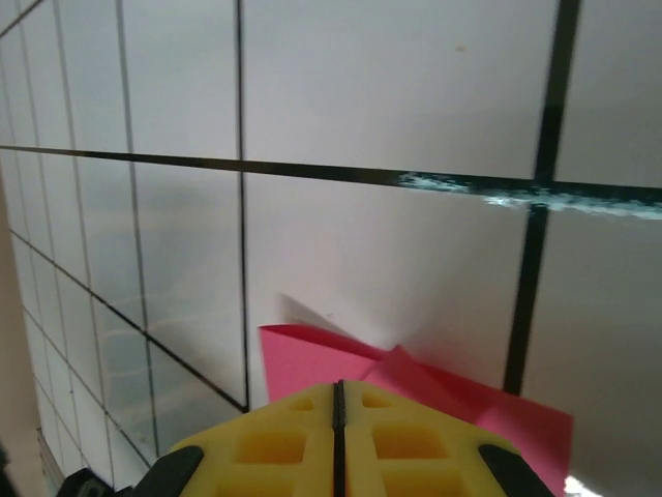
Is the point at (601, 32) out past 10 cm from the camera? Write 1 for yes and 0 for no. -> 0
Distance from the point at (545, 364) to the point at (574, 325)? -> Approximately 1.1 cm.
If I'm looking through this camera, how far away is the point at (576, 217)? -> Approximately 7.5 cm.
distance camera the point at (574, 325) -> Approximately 7.8 cm.
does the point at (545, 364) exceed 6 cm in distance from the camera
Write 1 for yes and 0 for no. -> 1
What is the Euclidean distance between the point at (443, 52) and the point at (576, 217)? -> Approximately 4.4 cm.
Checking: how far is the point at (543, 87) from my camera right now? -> Approximately 7.5 cm.
